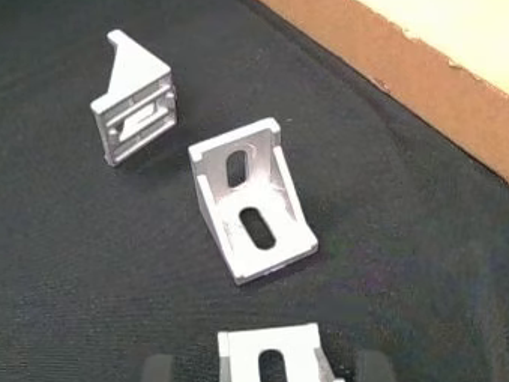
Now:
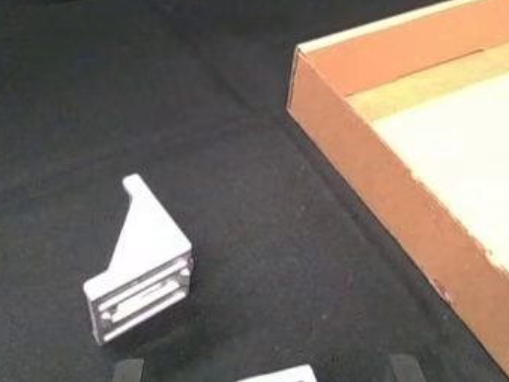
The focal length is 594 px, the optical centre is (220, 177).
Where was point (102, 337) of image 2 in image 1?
[114, 159]
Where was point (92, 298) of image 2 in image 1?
[99, 112]
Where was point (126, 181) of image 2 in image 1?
[110, 35]
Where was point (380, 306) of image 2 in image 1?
[334, 105]
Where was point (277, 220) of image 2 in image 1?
[241, 61]
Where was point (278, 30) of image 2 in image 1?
out of view
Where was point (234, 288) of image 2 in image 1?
[214, 112]
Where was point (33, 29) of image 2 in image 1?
out of view
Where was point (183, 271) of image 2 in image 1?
[168, 94]
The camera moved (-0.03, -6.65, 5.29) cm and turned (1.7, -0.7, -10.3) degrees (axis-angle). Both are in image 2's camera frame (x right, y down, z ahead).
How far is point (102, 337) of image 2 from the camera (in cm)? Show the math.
Match in image 1: (114, 159)
Lens distortion: small
Without the rotation = (114, 159) rotated by (-1.7, 0.7, 10.3) degrees = (125, 159)
Parallax in y = 159 - 337 = -178 px
Pixels from centre = 159 - 177 = -18 px
Depth = (focal length * move down - pixels from centre * move ahead) / parallax = (594 * (-6.65) - (-18) * 5.29) / (-178) = (-3950.1 - (-95.22)) / (-178) = -3854.88 / (-178) = 21.7 cm
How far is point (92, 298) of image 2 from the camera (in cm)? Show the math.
Match in image 1: (99, 112)
Lens distortion: small
Without the rotation = (99, 112) rotated by (-1.7, 0.7, 10.3) degrees = (119, 110)
Parallax in y = 110 - 298 = -188 px
Pixels from centre = 110 - 177 = -67 px
Depth = (focal length * move down - pixels from centre * move ahead) / parallax = (594 * (-6.65) - (-67) * 5.29) / (-188) = (-3950.1 - (-354.43)) / (-188) = -3595.67 / (-188) = 19.1 cm
